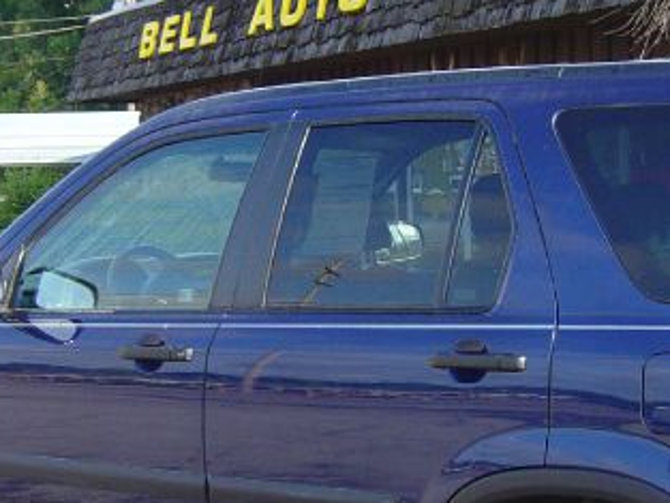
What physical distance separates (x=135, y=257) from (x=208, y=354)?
531mm

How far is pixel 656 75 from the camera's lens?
370 cm

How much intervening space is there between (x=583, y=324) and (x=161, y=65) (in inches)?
586

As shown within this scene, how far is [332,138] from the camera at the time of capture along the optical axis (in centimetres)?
431

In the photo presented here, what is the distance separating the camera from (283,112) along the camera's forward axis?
4.43 m

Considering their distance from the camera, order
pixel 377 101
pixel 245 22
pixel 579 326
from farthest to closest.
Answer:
pixel 245 22 → pixel 377 101 → pixel 579 326

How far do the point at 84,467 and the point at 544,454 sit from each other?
1621 millimetres

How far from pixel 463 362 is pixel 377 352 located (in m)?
0.28

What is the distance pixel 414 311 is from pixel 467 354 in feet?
0.82

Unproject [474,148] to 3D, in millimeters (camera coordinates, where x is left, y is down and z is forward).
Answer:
(-375, -277, 3967)

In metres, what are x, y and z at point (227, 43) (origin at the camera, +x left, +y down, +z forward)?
(1.16, -2.26, 16.19)

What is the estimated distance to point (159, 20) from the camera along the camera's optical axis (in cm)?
1834

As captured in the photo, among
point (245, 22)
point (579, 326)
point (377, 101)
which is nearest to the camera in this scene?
point (579, 326)

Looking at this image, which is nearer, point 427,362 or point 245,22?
point 427,362

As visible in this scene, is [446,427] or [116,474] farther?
[116,474]

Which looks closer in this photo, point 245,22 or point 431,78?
point 431,78

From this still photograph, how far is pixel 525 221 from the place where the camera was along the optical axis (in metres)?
3.78

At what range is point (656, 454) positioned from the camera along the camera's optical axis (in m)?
3.40

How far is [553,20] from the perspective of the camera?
36.2ft

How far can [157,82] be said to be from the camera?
18095mm

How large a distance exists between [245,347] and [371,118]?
746 mm

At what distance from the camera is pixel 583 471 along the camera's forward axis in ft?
11.5

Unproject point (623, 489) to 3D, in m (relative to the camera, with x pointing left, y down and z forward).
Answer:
(-0.68, 0.56, 3.44)
